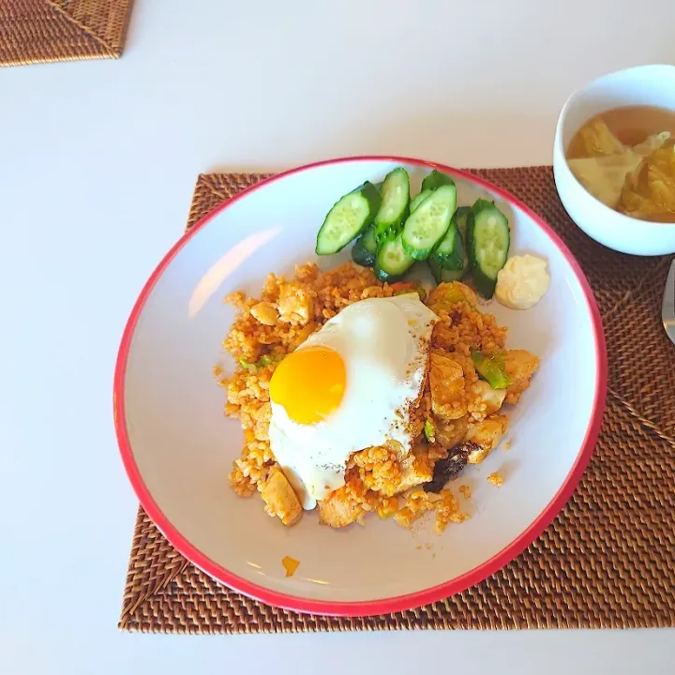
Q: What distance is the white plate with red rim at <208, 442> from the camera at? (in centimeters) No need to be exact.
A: 41 centimeters.
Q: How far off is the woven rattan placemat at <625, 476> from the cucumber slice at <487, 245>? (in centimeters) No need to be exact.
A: 15 centimeters.
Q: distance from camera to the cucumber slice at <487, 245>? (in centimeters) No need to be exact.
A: 43 centimeters.
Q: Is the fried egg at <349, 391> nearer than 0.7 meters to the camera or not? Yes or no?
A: Yes.
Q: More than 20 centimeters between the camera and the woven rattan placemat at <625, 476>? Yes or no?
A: Yes.
